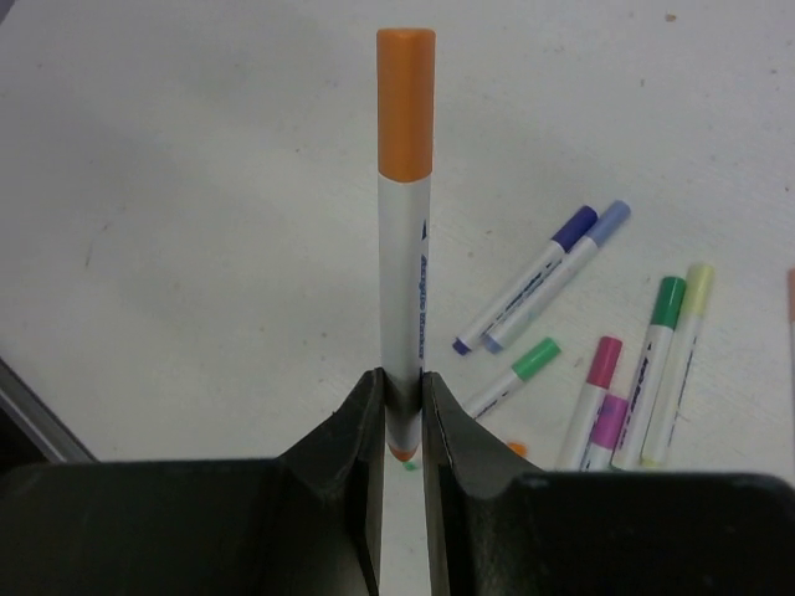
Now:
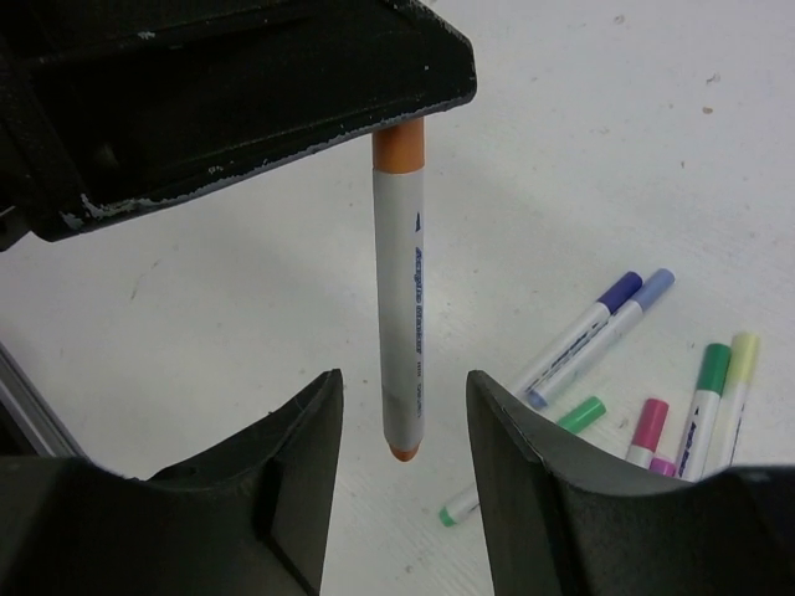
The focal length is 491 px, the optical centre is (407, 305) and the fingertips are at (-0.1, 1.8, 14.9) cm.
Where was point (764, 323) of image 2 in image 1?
[720, 252]
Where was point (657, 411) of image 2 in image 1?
[611, 349]
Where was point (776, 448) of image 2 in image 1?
[727, 379]
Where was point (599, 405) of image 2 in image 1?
[552, 346]
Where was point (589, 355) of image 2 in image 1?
[543, 296]
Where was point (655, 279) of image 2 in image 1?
[610, 213]
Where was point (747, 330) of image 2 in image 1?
[703, 261]
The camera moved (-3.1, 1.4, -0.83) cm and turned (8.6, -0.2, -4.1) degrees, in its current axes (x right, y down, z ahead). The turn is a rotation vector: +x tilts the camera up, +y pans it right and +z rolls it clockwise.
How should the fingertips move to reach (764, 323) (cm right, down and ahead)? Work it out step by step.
Same point in image 1: (720, 252)
Lens distortion: small
With the camera's turn undone = (720, 252) rotated by (-8.6, 0.2, 4.1) degrees = (722, 348)
Parallax in x = 722 - 764 = -42 px
Pixels from centre = 722 - 407 = 315 px
Depth = (focal length * move right - pixels from centre * move ahead) / parallax = (491 * (-3.1) - 315 * (-0.83)) / (-42) = (-1522.1 - (-261.45)) / (-42) = -1260.65 / (-42) = 30.0 cm
Right of the camera ~ 22.2 cm
Down from the camera ~ 1.1 cm
From the fingertips = (right, down, depth) - fingertips = (22.2, 1.1, 30.0) - (-0.1, 1.8, 14.9) = (22.3, -0.7, 15.1) cm
Would closing now pinch that exact spot? no
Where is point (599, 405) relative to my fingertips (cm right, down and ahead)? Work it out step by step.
Same point in image 1: (552, 346)
Lens distortion: small
With the camera's turn undone = (552, 346) rotated by (-8.6, 0.2, 4.1) degrees = (552, 433)
Parallax in x = 552 - 599 = -47 px
Pixels from centre = 552 - 407 = 145 px
Depth = (focal length * move right - pixels from centre * move ahead) / parallax = (491 * (-3.1) - 145 * (-0.83)) / (-47) = (-1522.1 - (-120.35)) / (-47) = -1401.75 / (-47) = 29.8 cm
Right of the camera = (x - centre x) * depth / focal length = (599 - 407) * 29.8 / 491 = 11.7 cm
Down from the camera = (y - centre y) * depth / focal length = (405 - 305) * 29.8 / 491 = 6.1 cm
From the fingertips = (right, down, depth) - fingertips = (11.7, 6.1, 29.8) - (-0.1, 1.8, 14.9) = (11.8, 4.3, 14.9) cm
Would closing now pinch that exact spot? no
